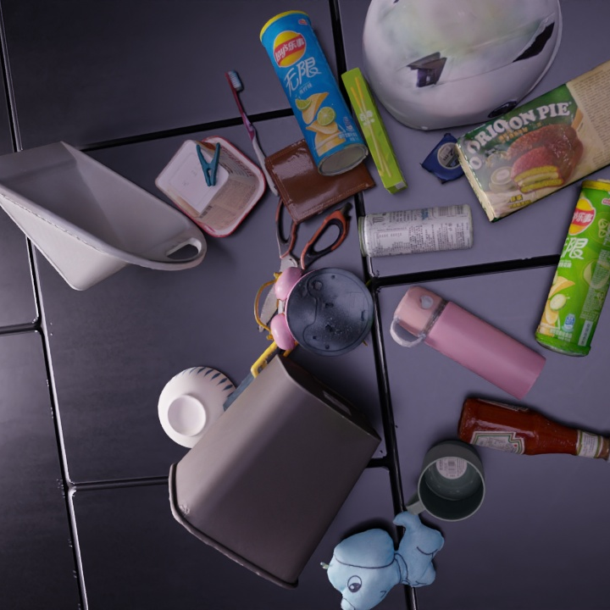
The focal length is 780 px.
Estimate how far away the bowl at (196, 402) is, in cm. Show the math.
Edges: (219, 370), (165, 433)
Actual size across the line of sight ≈ 11.7 cm
Size in the image = √((219 − 165)² + (433 − 370)²) = 83 px
Depth = focal length × actual size / size in the image = 780 × 11.7 / 83 = 110.0 cm
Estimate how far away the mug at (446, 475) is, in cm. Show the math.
Edges: (446, 440), (446, 521)
Actual size across the line of sight ≈ 10.6 cm
Size in the image = 521 − 440 = 81 px
Depth = focal length × actual size / size in the image = 780 × 10.6 / 81 = 102.1 cm
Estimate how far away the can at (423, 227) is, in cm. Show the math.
Edges: (361, 236), (472, 226)
Actual size across the line of sight ≈ 14.8 cm
Size in the image = √((472 − 361)² + (236 − 226)²) = 111 px
Depth = focal length × actual size / size in the image = 780 × 14.8 / 111 = 104.0 cm
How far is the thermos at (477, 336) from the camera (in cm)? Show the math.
Edges: (396, 307), (539, 375)
Actual size across the line of sight ≈ 20.7 cm
Size in the image = √((539 − 396)² + (375 − 307)²) = 158 px
Depth = focal length × actual size / size in the image = 780 × 20.7 / 158 = 102.2 cm
